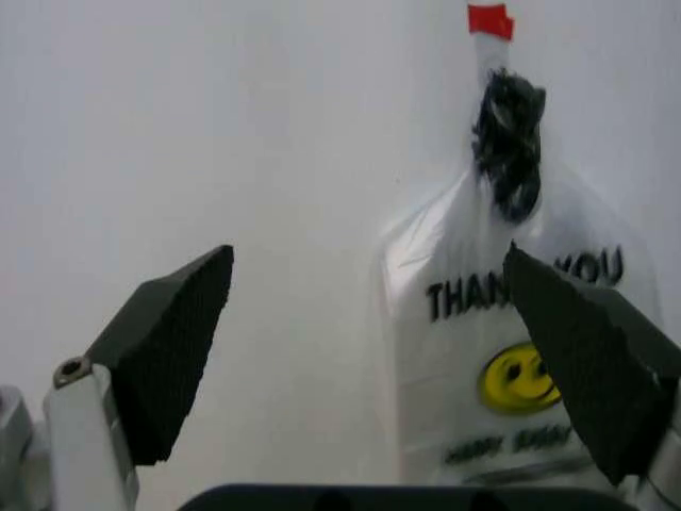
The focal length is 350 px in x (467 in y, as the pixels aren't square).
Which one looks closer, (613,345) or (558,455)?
(613,345)

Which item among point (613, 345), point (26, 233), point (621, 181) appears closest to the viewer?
point (613, 345)

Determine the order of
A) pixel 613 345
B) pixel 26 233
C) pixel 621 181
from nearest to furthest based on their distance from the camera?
pixel 613 345, pixel 26 233, pixel 621 181

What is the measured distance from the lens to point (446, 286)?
384mm

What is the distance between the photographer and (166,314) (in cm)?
8.5

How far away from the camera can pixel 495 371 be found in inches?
15.74

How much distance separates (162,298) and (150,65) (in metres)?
0.341

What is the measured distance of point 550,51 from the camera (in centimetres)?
42.7

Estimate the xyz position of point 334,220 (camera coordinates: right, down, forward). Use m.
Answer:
(-0.004, -0.031, 0.392)

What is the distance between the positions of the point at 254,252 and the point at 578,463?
1.361ft

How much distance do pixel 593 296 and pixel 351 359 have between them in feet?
1.073

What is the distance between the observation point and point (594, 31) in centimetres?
43.6

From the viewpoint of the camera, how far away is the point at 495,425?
1.312 feet

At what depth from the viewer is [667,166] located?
1.511ft

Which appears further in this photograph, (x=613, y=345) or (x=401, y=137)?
(x=401, y=137)

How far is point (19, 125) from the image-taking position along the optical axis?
33.5 cm

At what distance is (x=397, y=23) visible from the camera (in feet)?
1.295

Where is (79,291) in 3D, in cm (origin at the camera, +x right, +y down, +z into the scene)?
(-26.6, 2.6, 35.0)

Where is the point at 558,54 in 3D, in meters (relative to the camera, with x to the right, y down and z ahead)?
(0.277, -0.191, 0.429)

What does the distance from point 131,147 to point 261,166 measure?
13.2cm

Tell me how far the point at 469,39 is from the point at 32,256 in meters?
0.508

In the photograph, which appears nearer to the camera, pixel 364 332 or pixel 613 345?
pixel 613 345

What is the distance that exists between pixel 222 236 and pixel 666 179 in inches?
22.78
